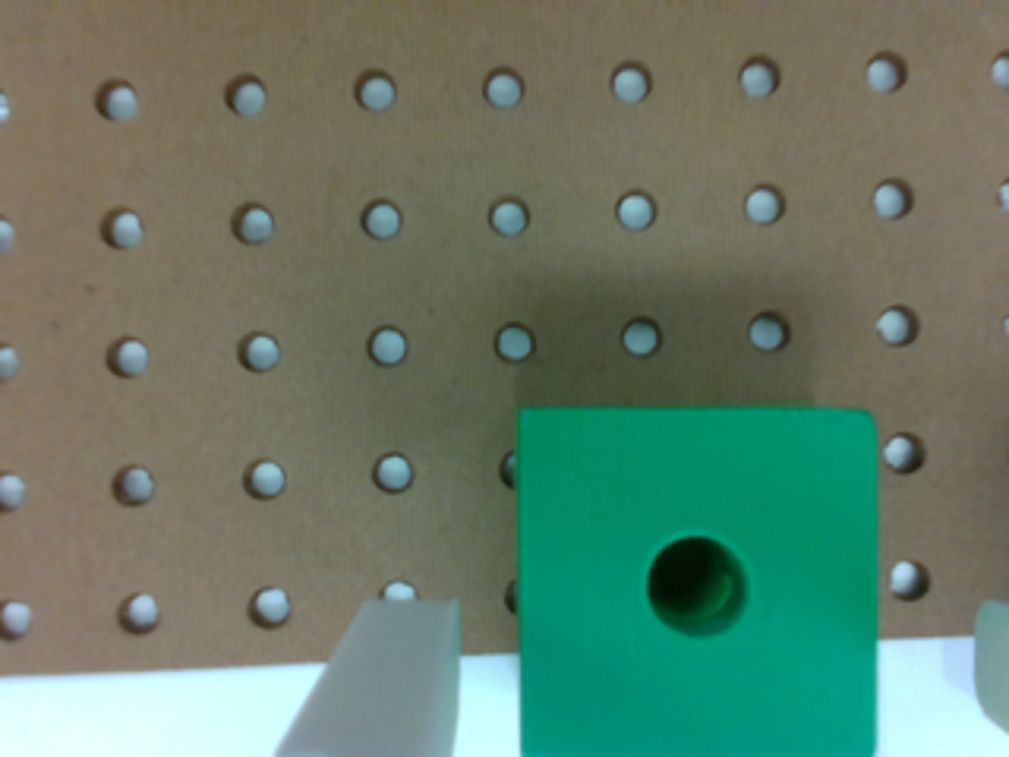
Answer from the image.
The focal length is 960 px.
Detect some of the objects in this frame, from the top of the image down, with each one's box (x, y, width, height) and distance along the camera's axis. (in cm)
brown pegboard: [0, 0, 1009, 672], 18.6 cm
green block: [517, 410, 363, 347], 18.0 cm

